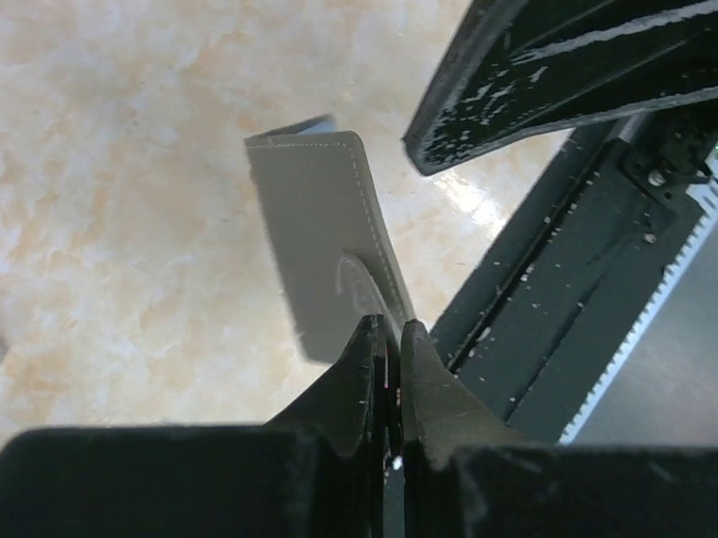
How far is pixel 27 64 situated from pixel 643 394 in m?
0.549

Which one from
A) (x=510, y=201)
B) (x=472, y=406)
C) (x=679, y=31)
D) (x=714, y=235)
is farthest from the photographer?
(x=714, y=235)

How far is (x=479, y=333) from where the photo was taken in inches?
17.29

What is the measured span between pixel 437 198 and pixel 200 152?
182 millimetres

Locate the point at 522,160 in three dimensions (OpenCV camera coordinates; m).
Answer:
(0.137, -0.090, 0.435)

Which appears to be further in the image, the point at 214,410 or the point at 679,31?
the point at 214,410

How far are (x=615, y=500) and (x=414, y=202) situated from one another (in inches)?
15.60

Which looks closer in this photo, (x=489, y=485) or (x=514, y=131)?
(x=489, y=485)

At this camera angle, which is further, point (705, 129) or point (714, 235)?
point (714, 235)

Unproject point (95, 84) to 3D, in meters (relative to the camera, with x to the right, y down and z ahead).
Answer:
(-0.178, -0.125, 0.369)

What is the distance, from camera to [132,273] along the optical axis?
0.382 metres

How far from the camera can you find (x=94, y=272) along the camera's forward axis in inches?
14.84

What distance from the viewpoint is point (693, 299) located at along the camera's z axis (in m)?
0.473

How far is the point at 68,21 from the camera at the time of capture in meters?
0.363

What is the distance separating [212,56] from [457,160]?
30.7 cm

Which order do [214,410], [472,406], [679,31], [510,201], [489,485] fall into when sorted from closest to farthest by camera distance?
1. [489,485]
2. [472,406]
3. [679,31]
4. [214,410]
5. [510,201]

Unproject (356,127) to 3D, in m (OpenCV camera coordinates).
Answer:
(-0.001, -0.108, 0.405)

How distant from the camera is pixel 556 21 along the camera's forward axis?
10.3cm

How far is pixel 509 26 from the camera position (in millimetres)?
100

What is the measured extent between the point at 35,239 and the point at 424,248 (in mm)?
275

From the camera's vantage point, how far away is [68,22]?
36.3cm

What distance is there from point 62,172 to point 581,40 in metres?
0.360

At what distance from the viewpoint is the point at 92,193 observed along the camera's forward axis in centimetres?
37.3
